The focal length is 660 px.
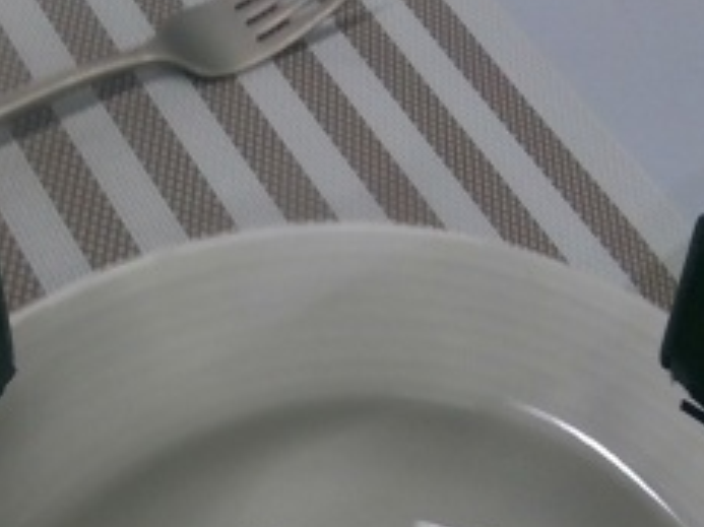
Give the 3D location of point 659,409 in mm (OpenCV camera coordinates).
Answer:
(58, 28, 130)

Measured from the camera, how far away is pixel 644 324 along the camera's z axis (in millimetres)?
132

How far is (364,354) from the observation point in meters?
0.123

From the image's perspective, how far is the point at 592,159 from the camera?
0.187m

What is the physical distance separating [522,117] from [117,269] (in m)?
0.122

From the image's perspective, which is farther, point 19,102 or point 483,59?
point 483,59

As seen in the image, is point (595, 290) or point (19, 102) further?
point (19, 102)

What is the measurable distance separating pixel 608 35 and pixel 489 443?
0.449ft

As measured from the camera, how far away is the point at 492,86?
189 millimetres

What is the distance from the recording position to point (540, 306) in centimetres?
13.0

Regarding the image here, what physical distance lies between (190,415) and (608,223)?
121 millimetres

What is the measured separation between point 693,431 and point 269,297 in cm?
8.5

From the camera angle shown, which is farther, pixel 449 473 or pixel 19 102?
pixel 19 102

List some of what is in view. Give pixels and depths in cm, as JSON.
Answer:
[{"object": "plate", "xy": [376, 336], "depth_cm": 12.4}]

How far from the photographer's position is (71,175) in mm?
150

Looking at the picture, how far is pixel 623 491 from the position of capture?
0.130 m

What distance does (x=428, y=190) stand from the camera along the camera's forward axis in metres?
0.171

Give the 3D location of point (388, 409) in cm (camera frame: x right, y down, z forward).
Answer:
(0.7, 2.8, 12.7)
